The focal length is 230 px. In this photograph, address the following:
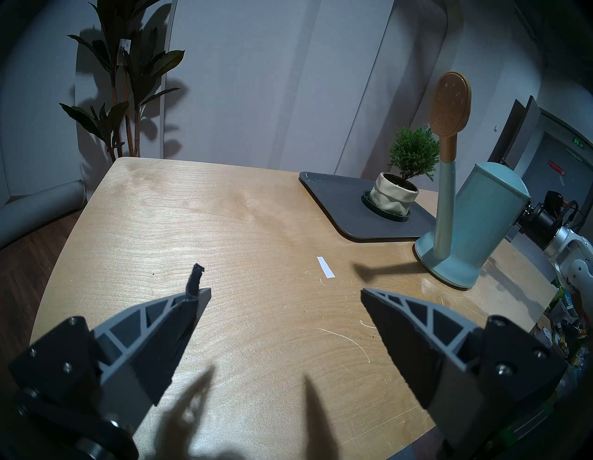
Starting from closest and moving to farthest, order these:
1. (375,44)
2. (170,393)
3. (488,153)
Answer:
(170,393) → (375,44) → (488,153)

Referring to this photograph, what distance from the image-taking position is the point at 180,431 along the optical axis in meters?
0.143

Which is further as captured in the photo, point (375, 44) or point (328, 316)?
point (375, 44)

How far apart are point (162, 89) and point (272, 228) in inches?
55.88

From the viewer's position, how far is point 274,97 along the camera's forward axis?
4.938 feet

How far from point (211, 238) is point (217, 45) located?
146.1cm

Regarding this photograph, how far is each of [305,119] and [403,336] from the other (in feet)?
5.959

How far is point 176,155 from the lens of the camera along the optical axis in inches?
59.21

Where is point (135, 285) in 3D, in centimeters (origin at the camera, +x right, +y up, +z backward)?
(-17.8, -6.4, -23.4)

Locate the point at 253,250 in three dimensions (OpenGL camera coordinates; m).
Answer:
(-0.060, -0.032, -0.333)

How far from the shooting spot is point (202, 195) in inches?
16.31

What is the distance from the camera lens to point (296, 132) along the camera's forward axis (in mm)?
1710

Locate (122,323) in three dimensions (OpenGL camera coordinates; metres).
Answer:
(-0.057, -0.032, -0.067)

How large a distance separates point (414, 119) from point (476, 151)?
4.689 feet

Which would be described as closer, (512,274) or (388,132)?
(512,274)

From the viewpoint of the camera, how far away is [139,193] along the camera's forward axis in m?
0.369

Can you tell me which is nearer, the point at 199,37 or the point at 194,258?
the point at 194,258

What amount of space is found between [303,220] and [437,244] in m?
0.242

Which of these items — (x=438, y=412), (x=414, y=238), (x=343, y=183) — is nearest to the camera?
(x=438, y=412)

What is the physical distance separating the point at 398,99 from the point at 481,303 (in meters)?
2.039

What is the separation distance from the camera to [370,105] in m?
1.797

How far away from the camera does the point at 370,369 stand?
22.9cm

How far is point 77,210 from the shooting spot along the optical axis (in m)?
1.269
